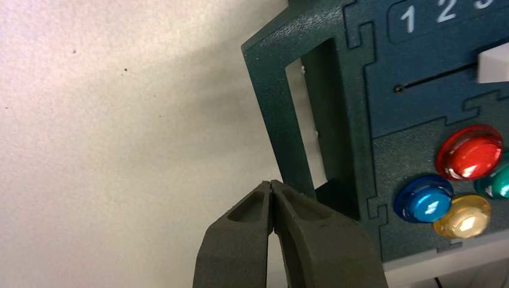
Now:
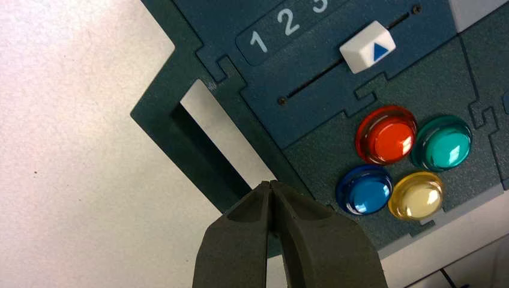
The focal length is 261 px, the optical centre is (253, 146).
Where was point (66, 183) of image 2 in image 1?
[154, 93]
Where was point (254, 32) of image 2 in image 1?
moved
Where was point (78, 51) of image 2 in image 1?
out of view
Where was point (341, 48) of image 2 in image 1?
moved
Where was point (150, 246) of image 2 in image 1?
[208, 187]
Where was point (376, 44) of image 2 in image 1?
out of view
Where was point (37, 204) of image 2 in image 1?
[111, 107]
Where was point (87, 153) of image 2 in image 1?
[193, 66]
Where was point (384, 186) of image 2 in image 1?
moved
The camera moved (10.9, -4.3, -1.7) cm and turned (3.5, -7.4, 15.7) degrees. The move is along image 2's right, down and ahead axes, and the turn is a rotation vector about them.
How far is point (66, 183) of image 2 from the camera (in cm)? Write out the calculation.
Same point in image 1: (154, 93)
Lens distortion: small
Corrected for the turn = (154, 93) rotated by (-3.5, 7.4, -15.7) degrees = (183, 134)
Parallax in x = 183 - 66 = 117 px
Pixels from centre = 183 - 253 = -70 px
Depth = (focal length * move right - pixels from centre * move ahead) / parallax = (261 * 10.9 - (-70) * (-1.7)) / 117 = (2844.9 - 119) / 117 = 2725.9 / 117 = 23.3 cm
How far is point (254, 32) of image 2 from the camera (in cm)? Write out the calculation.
Same point in image 1: it moved, so can't triangulate
Depth ~ 11.0 cm
